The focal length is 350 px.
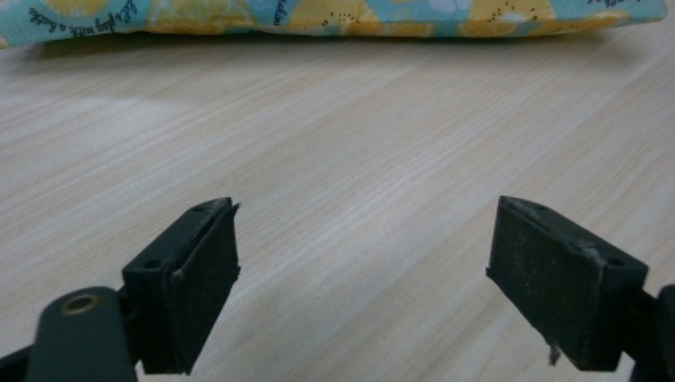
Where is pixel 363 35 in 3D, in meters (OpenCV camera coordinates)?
(0.016, -0.094, 0.207)

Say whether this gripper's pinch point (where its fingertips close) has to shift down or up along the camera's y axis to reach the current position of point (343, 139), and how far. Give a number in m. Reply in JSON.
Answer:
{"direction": "up", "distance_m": 0.032}

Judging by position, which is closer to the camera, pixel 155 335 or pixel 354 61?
pixel 155 335

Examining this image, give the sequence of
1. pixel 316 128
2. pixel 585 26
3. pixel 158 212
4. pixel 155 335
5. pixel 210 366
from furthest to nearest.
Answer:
pixel 585 26
pixel 316 128
pixel 158 212
pixel 210 366
pixel 155 335

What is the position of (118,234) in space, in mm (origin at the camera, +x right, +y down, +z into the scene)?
(-83, 17, 131)

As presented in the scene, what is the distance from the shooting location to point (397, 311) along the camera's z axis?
0.124 m

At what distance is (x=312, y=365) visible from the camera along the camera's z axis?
113 millimetres

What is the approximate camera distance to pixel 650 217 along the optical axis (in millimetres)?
156

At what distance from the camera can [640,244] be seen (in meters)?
0.148

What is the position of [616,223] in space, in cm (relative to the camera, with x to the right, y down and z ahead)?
(12.4, 1.4, 15.3)

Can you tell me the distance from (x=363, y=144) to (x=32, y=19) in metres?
0.164

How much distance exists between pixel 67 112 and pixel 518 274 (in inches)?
7.63

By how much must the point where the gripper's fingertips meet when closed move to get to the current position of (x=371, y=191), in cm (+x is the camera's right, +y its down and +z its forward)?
(0.5, -0.7, 3.7)

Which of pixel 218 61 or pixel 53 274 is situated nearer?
pixel 53 274

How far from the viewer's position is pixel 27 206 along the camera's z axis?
5.26 inches

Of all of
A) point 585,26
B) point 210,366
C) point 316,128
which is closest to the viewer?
point 210,366

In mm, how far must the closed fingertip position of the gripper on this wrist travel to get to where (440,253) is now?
43

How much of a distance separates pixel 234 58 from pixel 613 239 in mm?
203

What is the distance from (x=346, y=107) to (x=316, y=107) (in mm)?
15

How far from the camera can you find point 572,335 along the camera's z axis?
68mm

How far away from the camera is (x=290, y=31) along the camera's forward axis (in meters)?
0.183

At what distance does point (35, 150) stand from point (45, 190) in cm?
2.3

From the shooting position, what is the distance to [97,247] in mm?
128

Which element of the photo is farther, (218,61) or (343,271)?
(218,61)

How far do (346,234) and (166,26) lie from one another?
0.135 meters

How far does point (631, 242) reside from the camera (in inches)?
5.83

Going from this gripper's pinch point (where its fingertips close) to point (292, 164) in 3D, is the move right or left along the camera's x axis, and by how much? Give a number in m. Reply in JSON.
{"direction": "left", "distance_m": 0.030}
